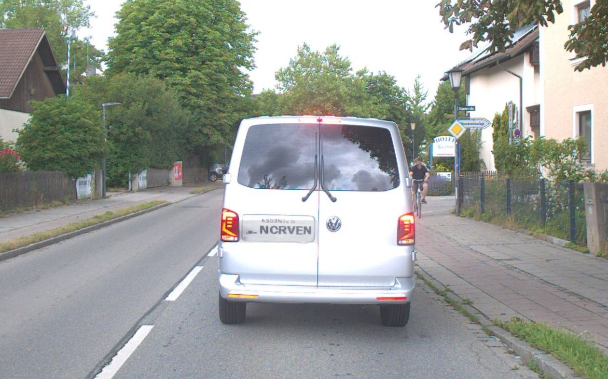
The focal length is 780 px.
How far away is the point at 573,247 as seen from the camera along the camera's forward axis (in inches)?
548

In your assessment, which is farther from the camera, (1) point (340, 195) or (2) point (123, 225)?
(2) point (123, 225)

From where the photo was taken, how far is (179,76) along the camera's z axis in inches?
2036

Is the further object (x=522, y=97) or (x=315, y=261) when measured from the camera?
(x=522, y=97)

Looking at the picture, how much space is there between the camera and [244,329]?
22.1 feet

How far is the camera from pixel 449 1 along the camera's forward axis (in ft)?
30.8

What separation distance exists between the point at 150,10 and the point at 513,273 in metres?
45.2

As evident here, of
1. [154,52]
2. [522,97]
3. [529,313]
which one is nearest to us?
[529,313]

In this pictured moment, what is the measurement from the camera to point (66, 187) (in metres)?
26.8

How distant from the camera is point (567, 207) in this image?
53.0ft

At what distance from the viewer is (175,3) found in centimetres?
5283

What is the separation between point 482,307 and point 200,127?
4414cm

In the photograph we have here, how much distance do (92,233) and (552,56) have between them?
14129 mm

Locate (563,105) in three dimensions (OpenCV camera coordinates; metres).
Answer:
(7.46, -2.31, 22.40)

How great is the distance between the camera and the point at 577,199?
46.0ft

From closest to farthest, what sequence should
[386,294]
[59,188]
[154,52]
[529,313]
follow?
[386,294]
[529,313]
[59,188]
[154,52]

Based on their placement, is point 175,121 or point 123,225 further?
point 175,121

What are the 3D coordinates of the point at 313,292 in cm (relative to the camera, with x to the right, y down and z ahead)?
(8, 85, 673)

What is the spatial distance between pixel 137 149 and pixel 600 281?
32.0 meters

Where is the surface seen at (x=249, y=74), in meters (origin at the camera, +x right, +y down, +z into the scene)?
(-4.10, -8.17, 57.80)

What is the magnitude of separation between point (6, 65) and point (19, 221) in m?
26.6

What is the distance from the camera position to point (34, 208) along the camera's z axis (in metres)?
23.4

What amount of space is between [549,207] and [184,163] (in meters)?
38.1
